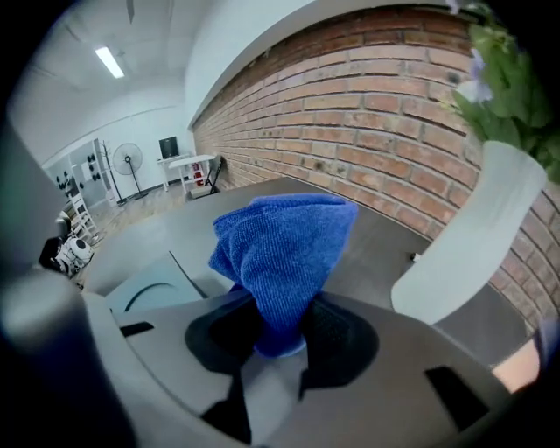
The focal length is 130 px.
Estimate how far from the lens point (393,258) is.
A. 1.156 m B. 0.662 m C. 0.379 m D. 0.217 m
D
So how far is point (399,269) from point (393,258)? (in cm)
2.7 cm
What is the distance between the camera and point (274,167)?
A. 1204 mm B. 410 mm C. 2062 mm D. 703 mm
D
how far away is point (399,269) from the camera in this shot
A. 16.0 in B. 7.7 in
B
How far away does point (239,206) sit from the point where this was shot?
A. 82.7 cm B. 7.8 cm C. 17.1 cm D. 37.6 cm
D
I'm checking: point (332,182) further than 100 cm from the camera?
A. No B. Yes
A
